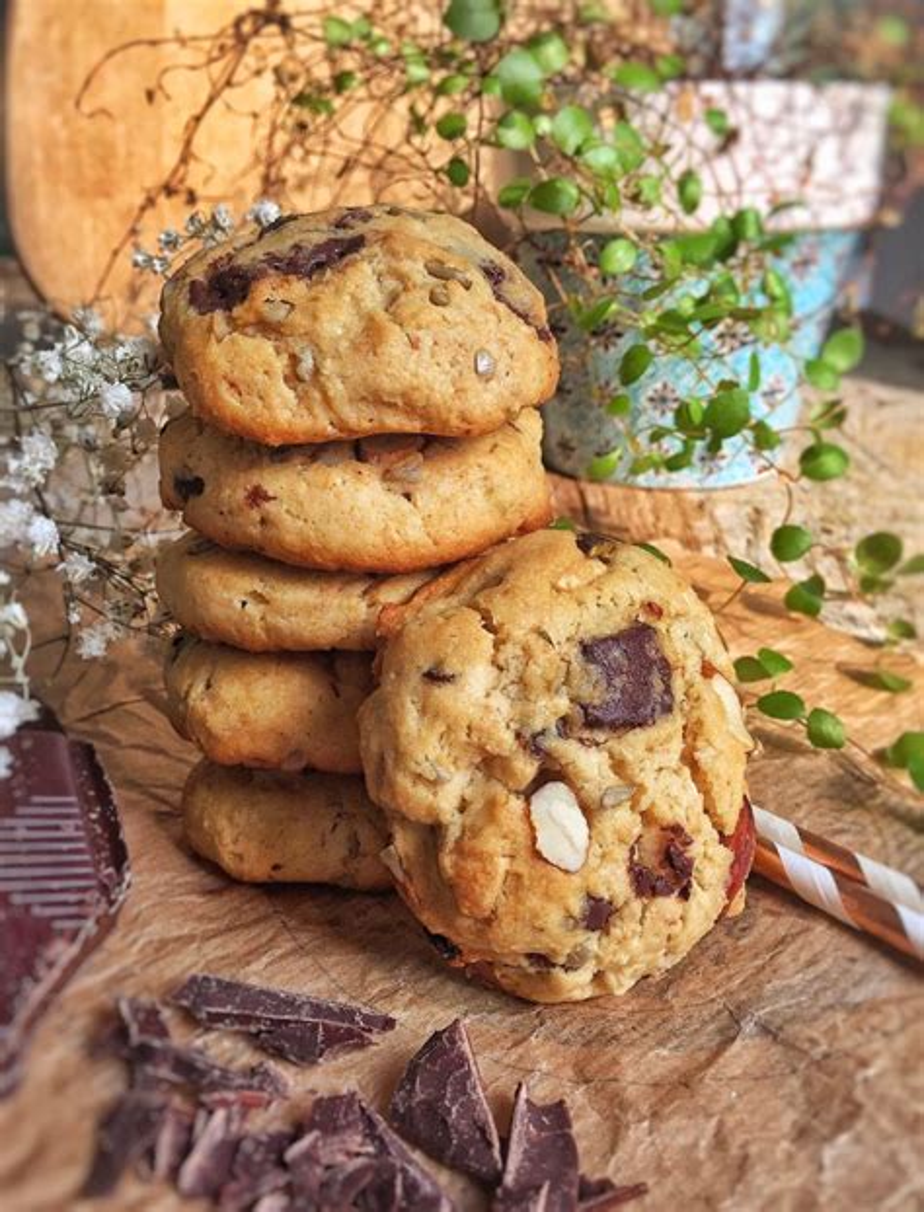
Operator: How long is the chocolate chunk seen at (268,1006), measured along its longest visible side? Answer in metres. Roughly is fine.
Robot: 0.04 meters.
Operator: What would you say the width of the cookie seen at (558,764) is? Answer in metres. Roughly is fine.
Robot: 0.07 meters.
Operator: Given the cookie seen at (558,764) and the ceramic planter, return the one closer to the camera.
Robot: The cookie.
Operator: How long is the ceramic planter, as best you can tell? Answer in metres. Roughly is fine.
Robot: 0.12 meters.
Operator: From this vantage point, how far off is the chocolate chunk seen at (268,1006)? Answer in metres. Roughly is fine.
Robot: 0.32 meters.
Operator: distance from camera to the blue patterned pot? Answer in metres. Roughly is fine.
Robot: 0.49 meters.
